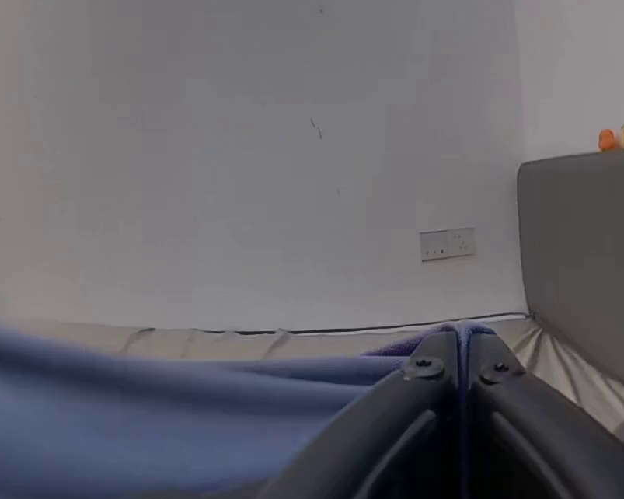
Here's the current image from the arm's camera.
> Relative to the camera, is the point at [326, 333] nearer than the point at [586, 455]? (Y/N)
N
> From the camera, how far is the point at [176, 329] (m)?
About 1.52 metres
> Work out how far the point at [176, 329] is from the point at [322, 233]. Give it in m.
About 0.62 metres
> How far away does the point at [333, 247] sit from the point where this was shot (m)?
About 1.42 metres
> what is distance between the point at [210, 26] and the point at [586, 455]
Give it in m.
About 1.57 metres
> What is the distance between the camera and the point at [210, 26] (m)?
About 1.37 metres
